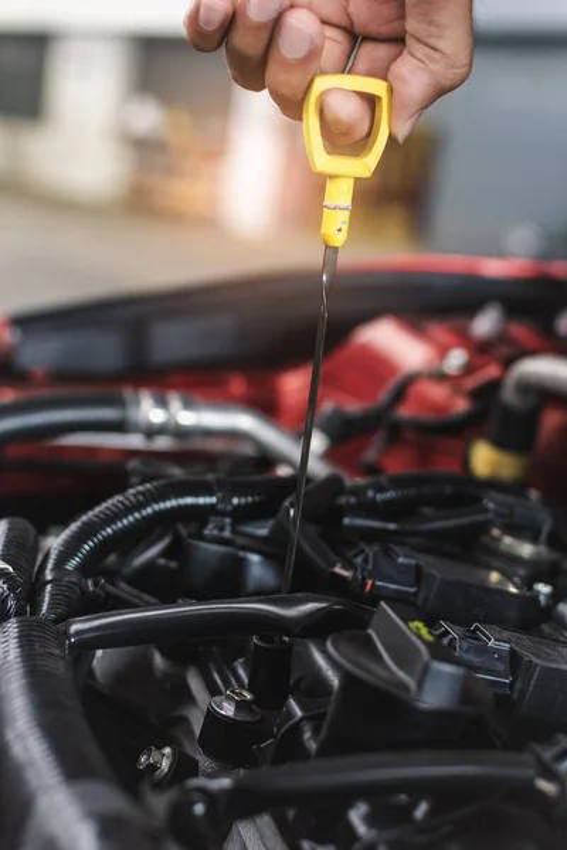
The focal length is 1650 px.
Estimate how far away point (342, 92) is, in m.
0.70
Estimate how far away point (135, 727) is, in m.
0.72
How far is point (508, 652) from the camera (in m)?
0.67
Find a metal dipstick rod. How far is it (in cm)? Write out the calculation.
Location: (312, 390)
Edge pixels: (287, 590), (359, 37)
Size in the image = sqrt((359 - 287)**2 + (590 - 37)**2) = 558 px
Physical size ~ 24.1 cm
Distance = focal length * physical size / size in the image = 1650 * 24.1 / 558 = 71.3 cm
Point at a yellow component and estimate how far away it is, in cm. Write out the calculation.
Location: (340, 162)
Edge pixels: (332, 247), (352, 75)
Size in the image = sqrt((352 - 332)**2 + (247 - 75)**2) = 173 px
Physical size ~ 7.2 cm
Distance = focal length * physical size / size in the image = 1650 * 7.2 / 173 = 68.7 cm
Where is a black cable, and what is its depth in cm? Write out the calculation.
Location: (362, 781)
Edge pixels: (180, 798), (535, 764)
Size in the image = sqrt((535 - 180)**2 + (798 - 764)**2) = 357 px
Physical size ~ 12.2 cm
Distance = focal length * physical size / size in the image = 1650 * 12.2 / 357 = 56.4 cm
